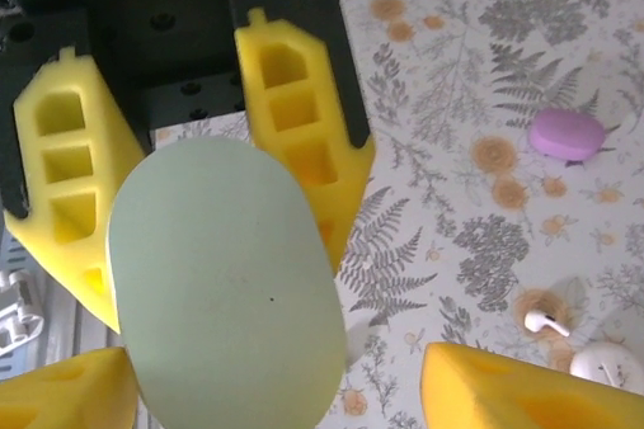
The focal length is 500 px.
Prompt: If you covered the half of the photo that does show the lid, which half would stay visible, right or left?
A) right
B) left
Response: A

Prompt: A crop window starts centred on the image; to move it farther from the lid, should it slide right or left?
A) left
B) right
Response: B

